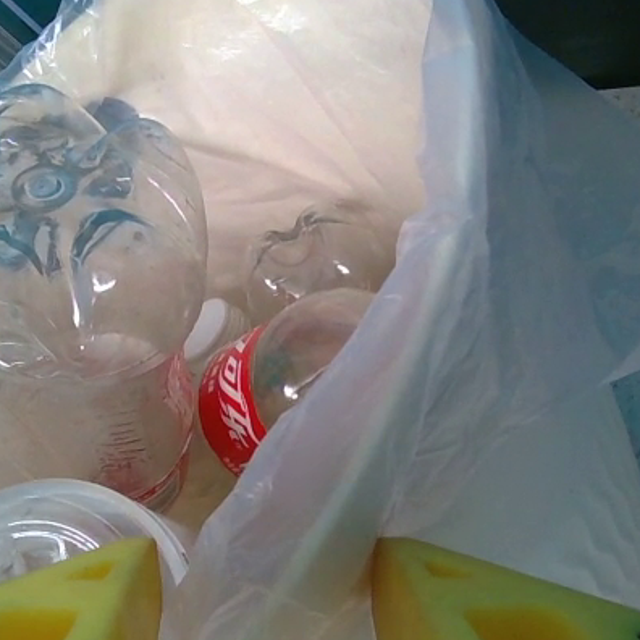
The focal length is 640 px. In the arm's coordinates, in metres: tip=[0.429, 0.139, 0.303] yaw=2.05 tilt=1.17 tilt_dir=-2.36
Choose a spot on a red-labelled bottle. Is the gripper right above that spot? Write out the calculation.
Red-labelled bottle: pixel (256, 380)
Going straight down, the gripper lands at: (265, 569)
Error right in the image ≈ -0.051 m
Error up in the image ≈ 0.085 m
Image right, in the arm's axes = (cos(yaw), sin(yaw)) = (cos(2.05), sin(2.05)) = (-0.461, 0.887)
Image up, in the arm's axes = (-sin(yaw), cos(yaw)) = (-0.887, -0.461)
Move = error right * image right + error up * image up = -0.051 * (-0.461, 0.887) + 0.085 * (-0.887, -0.461) = (-0.052, -0.084) m
New position = tip + move = (0.429, 0.139) + (-0.052, -0.084) = (0.377, 0.055) m
Distance to move = sqrt((-0.052)^2 + (-0.084)^2) = 0.099 m
Lined up (within 0.02 m)? 0.099 >= 0.02, so no
